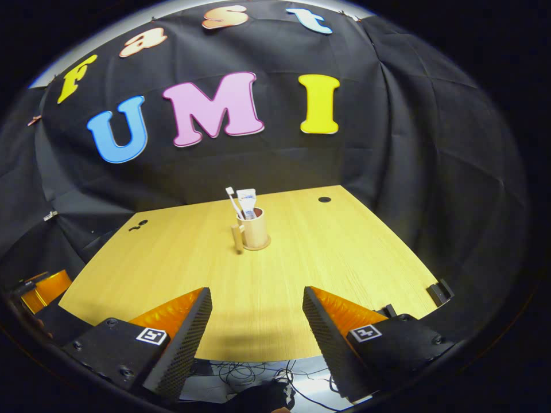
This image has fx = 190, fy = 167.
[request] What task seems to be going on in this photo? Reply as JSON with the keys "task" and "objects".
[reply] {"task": "a gripper working with items in or beside a cup on a table", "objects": ["cup", "toothbrush-like items"]}
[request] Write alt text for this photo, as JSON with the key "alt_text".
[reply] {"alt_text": "Fisheye view from a gripper of a wooden tabletop with a cup, in front of a black curtain decorated with colorful letters"}
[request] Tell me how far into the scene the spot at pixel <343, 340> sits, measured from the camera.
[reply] 66 mm.
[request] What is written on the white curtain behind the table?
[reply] The curtain is black; it reads "Fast UMI".
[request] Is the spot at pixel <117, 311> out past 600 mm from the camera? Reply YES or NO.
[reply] NO.
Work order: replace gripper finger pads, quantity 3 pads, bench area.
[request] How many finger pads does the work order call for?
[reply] 3 pads
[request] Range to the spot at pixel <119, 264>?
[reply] 423 mm.
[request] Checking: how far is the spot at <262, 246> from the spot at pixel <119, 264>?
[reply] 495 mm.
